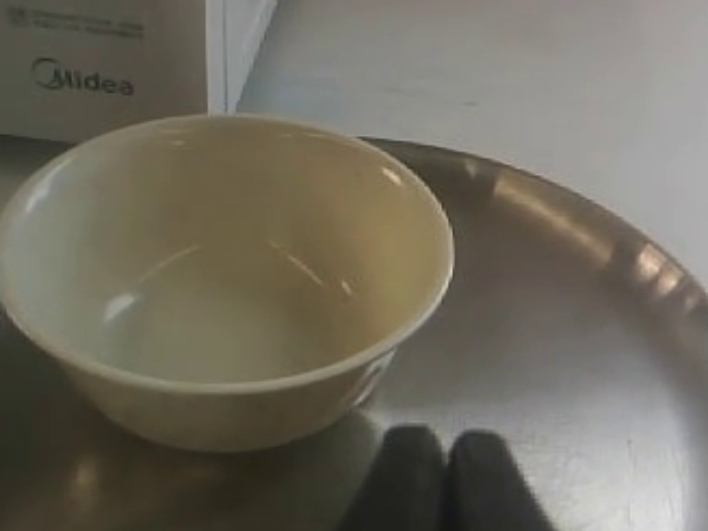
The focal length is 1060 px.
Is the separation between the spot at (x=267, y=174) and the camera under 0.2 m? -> no
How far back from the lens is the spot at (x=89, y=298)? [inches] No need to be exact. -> 13 in
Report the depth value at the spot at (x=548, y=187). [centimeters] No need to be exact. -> 41 cm
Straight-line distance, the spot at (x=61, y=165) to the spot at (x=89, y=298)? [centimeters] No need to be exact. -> 4 cm
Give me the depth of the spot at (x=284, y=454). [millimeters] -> 319 mm
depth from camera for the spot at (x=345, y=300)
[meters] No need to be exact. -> 0.36 m
